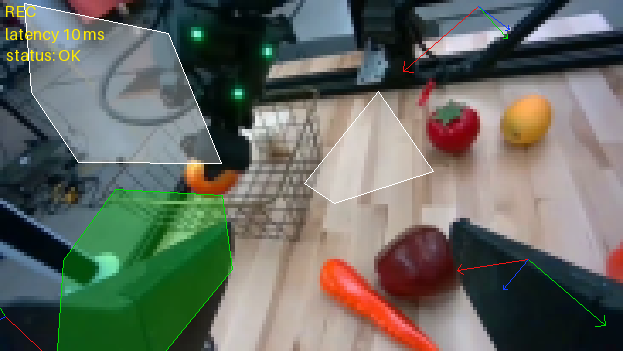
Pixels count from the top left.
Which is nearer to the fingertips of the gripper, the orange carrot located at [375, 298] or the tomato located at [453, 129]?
The orange carrot is closer.
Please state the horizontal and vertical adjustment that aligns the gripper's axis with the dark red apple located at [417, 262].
About 0.088 meters right and 0.124 meters down.
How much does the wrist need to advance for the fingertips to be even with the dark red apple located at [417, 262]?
0.161 meters from the fingertips.
